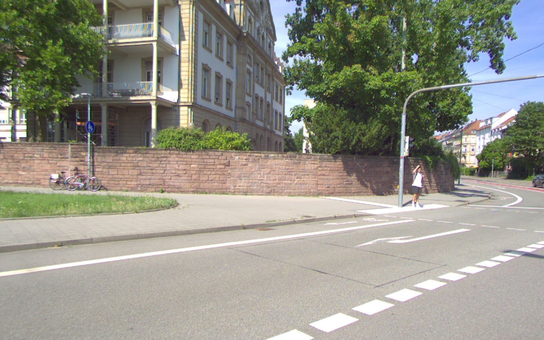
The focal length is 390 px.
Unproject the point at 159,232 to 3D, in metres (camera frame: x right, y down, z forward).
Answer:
(-2.63, 1.39, 9.08)

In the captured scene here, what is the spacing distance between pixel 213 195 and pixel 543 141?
2864 inches

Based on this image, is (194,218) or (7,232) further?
(194,218)

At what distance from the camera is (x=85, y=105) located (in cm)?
3357

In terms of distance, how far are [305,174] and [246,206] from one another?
7240 millimetres

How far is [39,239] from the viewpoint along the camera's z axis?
761cm

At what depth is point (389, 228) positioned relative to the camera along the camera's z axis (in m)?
11.1

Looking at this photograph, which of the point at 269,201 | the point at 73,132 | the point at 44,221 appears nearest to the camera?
the point at 44,221

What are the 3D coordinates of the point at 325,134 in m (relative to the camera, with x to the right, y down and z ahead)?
(2.93, -1.90, 21.65)

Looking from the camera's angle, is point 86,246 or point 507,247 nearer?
point 86,246

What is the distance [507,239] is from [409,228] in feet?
8.04

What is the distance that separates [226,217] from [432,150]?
22736 millimetres

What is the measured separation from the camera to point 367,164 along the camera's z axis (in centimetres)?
2328

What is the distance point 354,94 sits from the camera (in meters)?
21.8

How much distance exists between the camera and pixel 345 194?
22.6 meters

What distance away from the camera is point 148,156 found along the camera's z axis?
773 inches

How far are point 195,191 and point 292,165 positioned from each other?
532cm

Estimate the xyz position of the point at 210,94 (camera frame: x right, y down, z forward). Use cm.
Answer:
(-562, -664, 3582)

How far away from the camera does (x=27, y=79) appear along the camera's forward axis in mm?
20654

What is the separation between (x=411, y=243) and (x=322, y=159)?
13.4m

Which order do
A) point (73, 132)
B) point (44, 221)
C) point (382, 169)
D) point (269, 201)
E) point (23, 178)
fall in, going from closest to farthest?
1. point (44, 221)
2. point (269, 201)
3. point (23, 178)
4. point (382, 169)
5. point (73, 132)

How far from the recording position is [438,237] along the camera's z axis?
9.57 m

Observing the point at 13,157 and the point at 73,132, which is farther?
the point at 73,132
